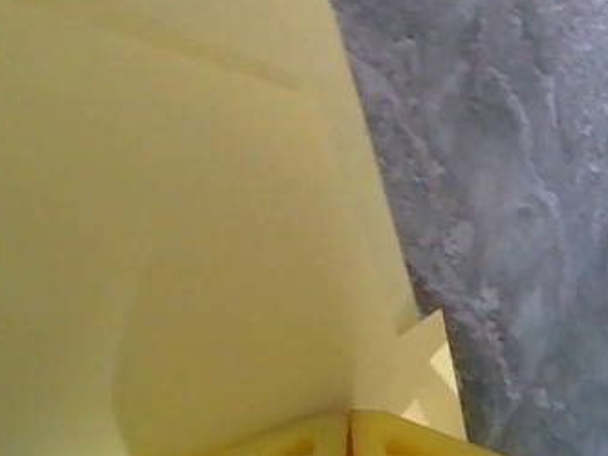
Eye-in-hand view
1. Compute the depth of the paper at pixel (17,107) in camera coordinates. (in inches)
2.5 in
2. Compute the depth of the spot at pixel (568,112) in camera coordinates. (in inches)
4.6 in
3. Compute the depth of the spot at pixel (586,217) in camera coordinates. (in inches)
5.1 in
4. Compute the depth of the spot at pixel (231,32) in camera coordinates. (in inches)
2.9 in
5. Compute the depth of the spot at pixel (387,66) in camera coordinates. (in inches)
3.5 in
